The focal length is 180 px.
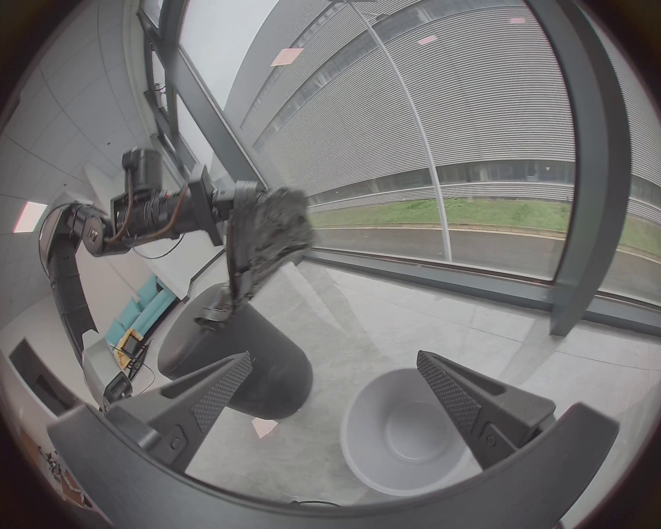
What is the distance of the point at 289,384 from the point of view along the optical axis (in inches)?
19.47

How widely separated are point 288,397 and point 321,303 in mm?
470

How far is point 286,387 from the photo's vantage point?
19.10 inches

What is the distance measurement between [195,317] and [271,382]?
0.925ft

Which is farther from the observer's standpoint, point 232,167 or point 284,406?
point 232,167

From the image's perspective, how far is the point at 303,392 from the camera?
1.755 feet

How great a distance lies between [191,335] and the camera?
1.113ft

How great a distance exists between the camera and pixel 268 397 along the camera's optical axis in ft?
1.447

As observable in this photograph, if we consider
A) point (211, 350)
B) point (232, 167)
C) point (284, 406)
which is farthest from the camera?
point (232, 167)

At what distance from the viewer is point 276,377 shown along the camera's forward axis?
18.17 inches

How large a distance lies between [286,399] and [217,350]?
0.303 m

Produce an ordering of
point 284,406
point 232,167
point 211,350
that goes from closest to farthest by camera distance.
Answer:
point 211,350 → point 284,406 → point 232,167

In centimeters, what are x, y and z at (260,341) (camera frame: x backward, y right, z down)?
(-45.4, -19.3, 21.5)

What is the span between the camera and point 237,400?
377 millimetres

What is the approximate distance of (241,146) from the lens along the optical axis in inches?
34.22

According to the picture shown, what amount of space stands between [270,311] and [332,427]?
74.9 centimetres

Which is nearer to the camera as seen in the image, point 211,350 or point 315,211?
point 211,350

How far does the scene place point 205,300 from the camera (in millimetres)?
437

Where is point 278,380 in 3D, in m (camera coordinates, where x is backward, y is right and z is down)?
(-0.466, -0.153, 0.347)

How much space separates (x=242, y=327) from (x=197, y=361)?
14.3cm

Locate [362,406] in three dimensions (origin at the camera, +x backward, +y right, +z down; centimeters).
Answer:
(-30.8, 6.8, 29.6)

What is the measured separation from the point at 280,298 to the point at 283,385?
653 millimetres

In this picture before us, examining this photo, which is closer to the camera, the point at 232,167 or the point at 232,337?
the point at 232,337
